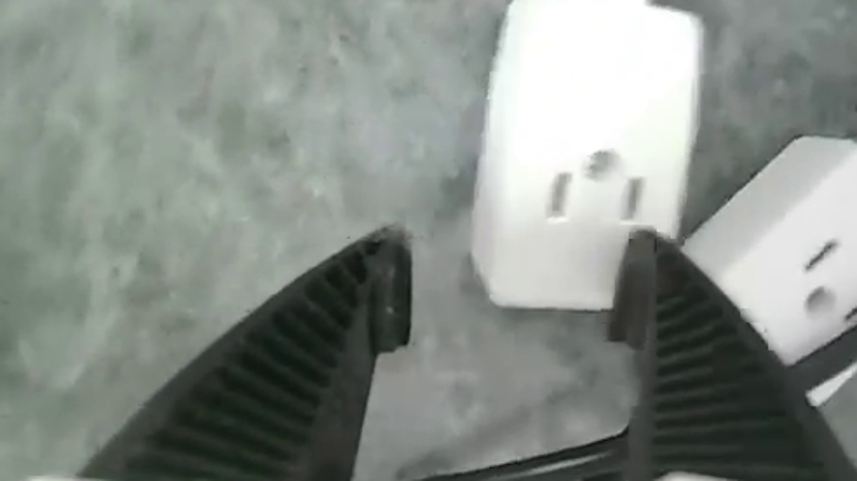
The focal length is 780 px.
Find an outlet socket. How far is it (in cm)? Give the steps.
Pixel: (593, 145)
Opposite edges: (485, 120), (694, 145)
Size in pixels = sqrt((694 - 485)**2 + (145 - 120)**2) = 210 px
Physical size ~ 3.4 cm
Distance from the camera = focal length * physical size / size in pixels = 780 * 3.4 / 210 = 12.6 cm
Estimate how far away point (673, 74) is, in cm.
12.4
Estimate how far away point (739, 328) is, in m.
0.101
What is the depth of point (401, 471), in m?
0.147
